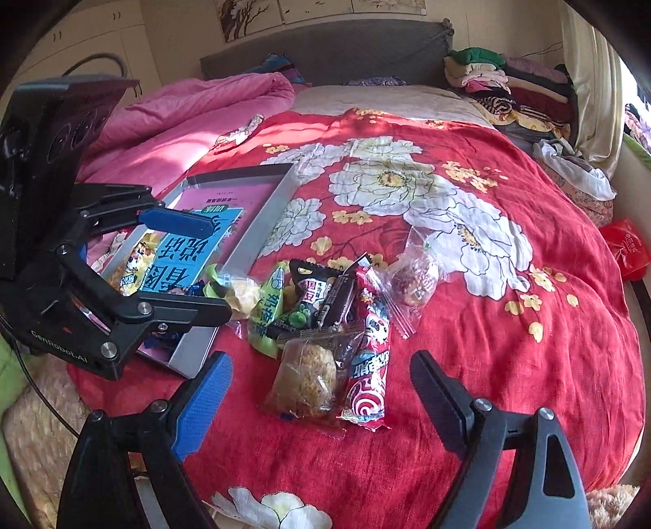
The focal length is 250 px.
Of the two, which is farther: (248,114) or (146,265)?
(248,114)

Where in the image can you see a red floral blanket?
(468, 358)

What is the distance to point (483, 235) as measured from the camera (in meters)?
0.211

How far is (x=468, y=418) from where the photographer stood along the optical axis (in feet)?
0.204

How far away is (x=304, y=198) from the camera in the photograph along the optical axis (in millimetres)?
316

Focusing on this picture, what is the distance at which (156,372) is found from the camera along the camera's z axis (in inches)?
7.26

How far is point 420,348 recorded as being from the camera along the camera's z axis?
166mm

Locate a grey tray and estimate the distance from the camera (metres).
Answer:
(265, 220), 0.267 metres

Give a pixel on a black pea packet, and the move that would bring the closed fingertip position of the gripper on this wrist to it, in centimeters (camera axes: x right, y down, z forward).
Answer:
(309, 303), offset (-1.1, -2.3, 5.3)

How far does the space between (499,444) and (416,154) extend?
420mm

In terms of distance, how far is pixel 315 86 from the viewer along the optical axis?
4.953 ft

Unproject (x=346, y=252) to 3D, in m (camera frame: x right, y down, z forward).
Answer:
(0.022, -0.030, 0.229)

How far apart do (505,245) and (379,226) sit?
0.137 meters

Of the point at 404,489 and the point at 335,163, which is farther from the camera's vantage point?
the point at 335,163

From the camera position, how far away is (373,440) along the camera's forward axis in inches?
5.26

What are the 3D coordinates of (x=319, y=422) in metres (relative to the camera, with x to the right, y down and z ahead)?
(-0.002, 0.091, 0.147)

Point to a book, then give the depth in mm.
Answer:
(195, 256), 271 mm

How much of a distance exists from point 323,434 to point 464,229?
0.727 feet

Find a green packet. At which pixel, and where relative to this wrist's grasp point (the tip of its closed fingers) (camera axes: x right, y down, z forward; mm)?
(267, 313), offset (-45, -14, 64)

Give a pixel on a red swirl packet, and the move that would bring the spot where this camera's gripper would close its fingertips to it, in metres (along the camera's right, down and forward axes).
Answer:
[368, 366], offset (0.027, 0.014, 0.016)

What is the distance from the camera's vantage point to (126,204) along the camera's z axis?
0.127 m

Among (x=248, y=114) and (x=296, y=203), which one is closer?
(x=296, y=203)

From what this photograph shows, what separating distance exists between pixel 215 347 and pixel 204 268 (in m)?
0.102
